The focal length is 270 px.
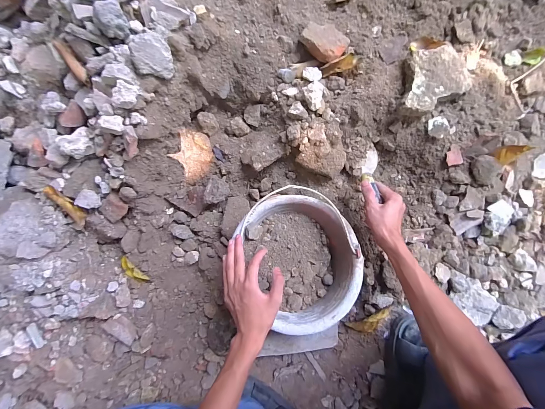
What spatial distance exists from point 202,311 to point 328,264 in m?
0.341

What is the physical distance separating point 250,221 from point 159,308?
341 mm

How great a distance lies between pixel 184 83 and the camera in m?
0.536

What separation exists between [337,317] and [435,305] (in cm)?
15.1

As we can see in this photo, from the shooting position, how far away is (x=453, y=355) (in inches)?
13.62

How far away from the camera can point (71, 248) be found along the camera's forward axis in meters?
0.581

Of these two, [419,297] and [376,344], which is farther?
[376,344]

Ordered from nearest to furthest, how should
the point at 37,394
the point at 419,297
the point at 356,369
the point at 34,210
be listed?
1. the point at 419,297
2. the point at 34,210
3. the point at 356,369
4. the point at 37,394

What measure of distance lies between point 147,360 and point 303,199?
557 millimetres

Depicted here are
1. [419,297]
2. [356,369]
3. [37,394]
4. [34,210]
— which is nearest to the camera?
[419,297]

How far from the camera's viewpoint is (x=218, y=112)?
63.9cm

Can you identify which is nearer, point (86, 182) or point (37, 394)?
point (86, 182)

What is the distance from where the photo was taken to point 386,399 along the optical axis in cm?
59.2

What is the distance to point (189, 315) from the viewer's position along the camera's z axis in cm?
66.5

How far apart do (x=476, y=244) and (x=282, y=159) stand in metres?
0.478

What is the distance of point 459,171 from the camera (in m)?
0.555

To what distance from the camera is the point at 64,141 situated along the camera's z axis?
0.500m

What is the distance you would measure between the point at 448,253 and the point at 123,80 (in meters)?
0.739

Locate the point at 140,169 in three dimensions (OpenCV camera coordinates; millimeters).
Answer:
(-283, -75, 568)

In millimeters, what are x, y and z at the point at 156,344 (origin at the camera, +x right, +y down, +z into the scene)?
(-285, 345, 655)

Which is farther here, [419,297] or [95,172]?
[95,172]

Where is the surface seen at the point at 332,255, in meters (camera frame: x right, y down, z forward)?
(0.131, 0.111, 0.581)

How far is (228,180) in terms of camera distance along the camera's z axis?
0.628 m
